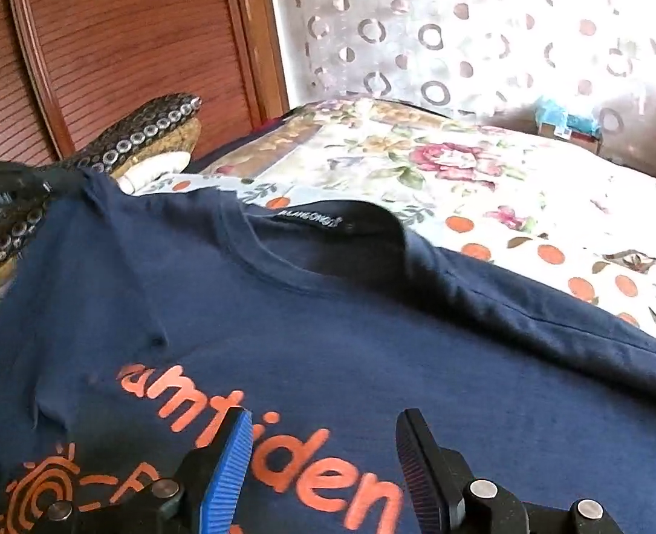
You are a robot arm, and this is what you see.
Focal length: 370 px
The range from the camera to the spot at pixel <568, 412> is 11.1cm.
In camera coordinates, the spot at pixel <75, 93> has a depth of 62.2cm.
The picture puts the spot at pixel <459, 415> at a depth of 11.8cm.
Straight-line distance, the spot at pixel <263, 283> to the spot at pixel <510, 184>: 75.0cm.
In camera coordinates, the spot at pixel <188, 106> has a depth of 40.4cm.
The camera is separated from the spot at pixel <473, 179> by 78.0cm.
The depth of the spot at pixel <263, 283> is 17.8cm.
Looking through the camera, the spot at pixel <510, 184> is about 75.7cm away.
